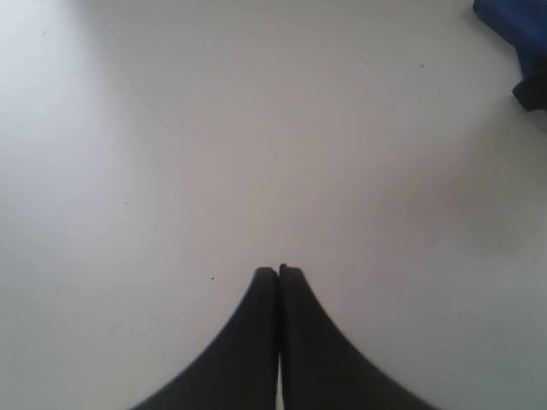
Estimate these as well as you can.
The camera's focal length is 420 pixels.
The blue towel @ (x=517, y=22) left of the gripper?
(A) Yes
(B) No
B

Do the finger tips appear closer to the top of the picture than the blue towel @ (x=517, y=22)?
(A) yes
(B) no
B

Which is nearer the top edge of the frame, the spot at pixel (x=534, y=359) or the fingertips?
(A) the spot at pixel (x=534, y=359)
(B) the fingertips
B

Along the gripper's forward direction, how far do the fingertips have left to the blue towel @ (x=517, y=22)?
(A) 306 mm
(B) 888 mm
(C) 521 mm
A

